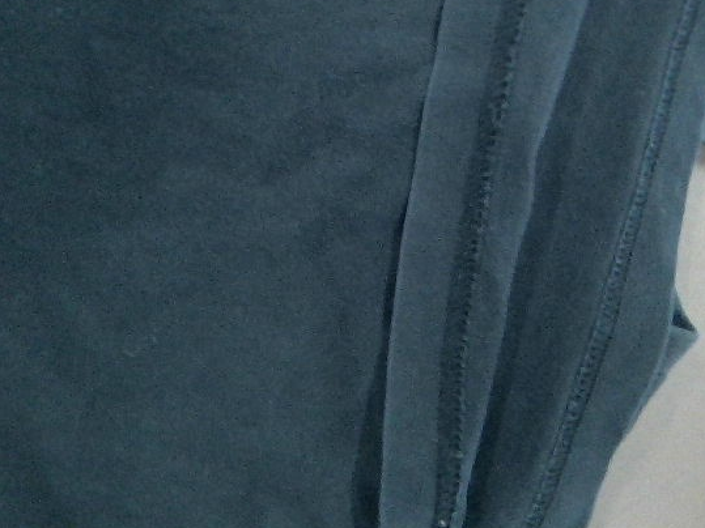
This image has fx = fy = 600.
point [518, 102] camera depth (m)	0.17
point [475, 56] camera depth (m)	0.17
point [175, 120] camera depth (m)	0.16
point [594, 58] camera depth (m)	0.17
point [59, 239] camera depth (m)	0.15
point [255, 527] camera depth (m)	0.17
